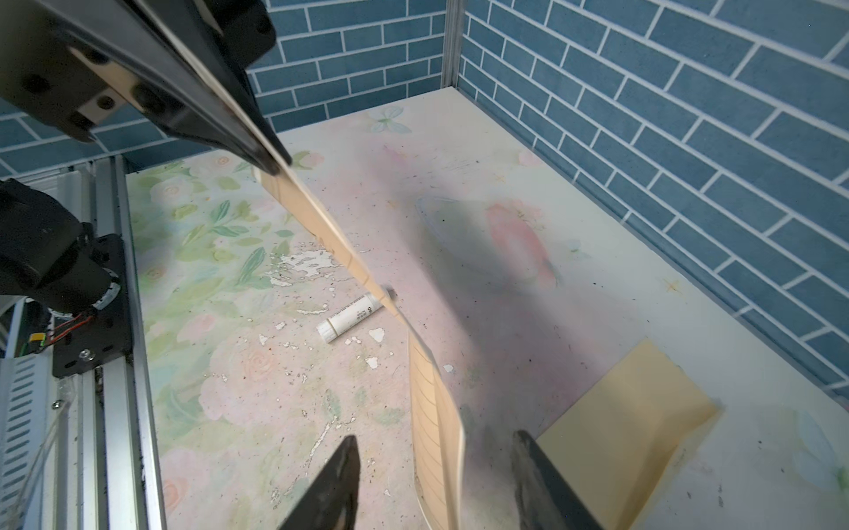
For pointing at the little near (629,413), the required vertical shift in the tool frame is down.
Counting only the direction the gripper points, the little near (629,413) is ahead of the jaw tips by 188 millimeters.
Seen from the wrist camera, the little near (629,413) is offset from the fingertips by 239 millimeters to the right.
